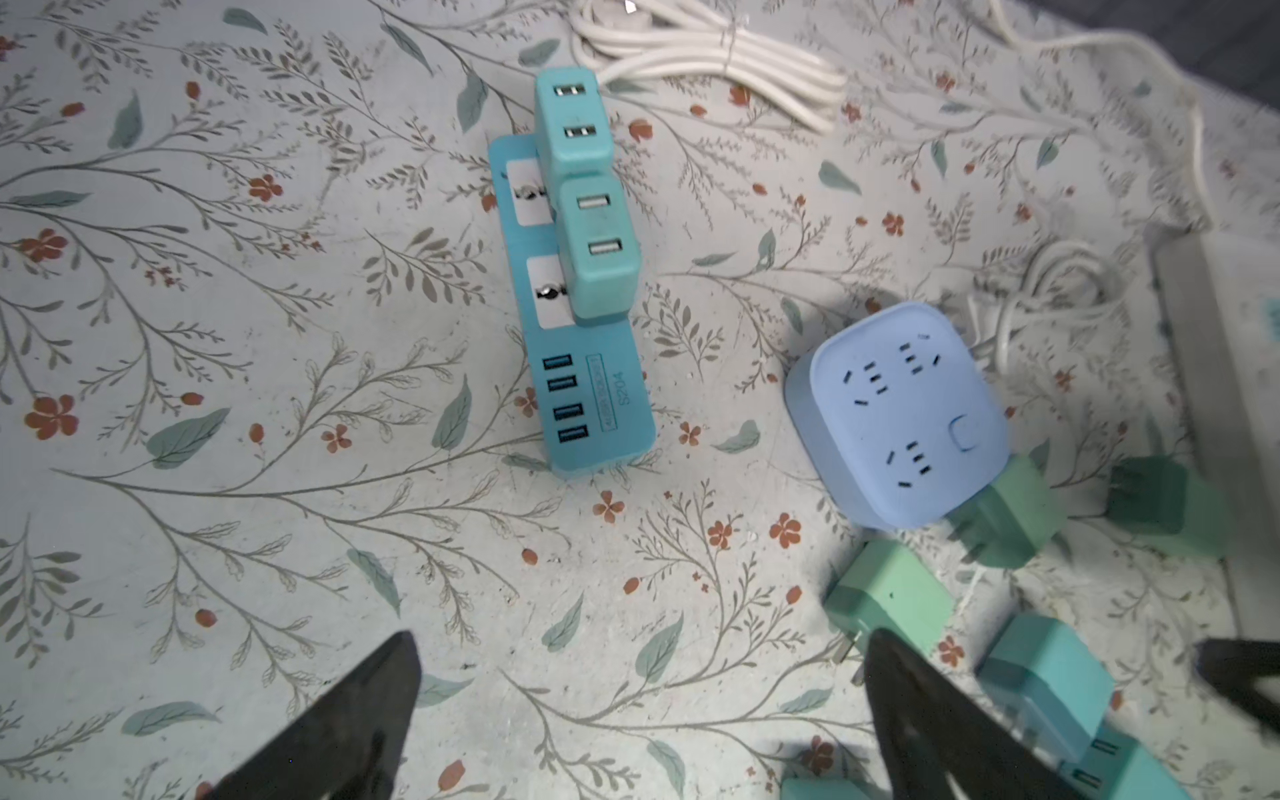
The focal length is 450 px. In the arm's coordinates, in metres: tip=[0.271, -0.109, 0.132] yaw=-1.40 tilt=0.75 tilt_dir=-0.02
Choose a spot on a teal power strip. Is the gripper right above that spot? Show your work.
Teal power strip: at (589, 402)
Going straight down, the gripper lands at: (591, 590)
Offset right in the picture ≈ -0.006 m
Offset up in the picture ≈ 0.077 m
Picture right, in the arm's axes = (cos(yaw), sin(yaw)) = (cos(-1.40), sin(-1.40)) = (0.170, -0.985)
Picture up, in the arm's axes = (-sin(yaw), cos(yaw)) = (0.985, 0.170)
Move = offset right · picture right + offset up · picture up = -0.006 · (0.170, -0.985) + 0.077 · (0.985, 0.170) = (0.075, 0.019) m
New position = tip + move = (0.271, -0.109) + (0.075, 0.019) = (0.346, -0.090) m
Distance to move = √(0.075² + 0.019²) = 0.077 m
Lined up (within 0.02 m)? 0.077 ≥ 0.02, so no
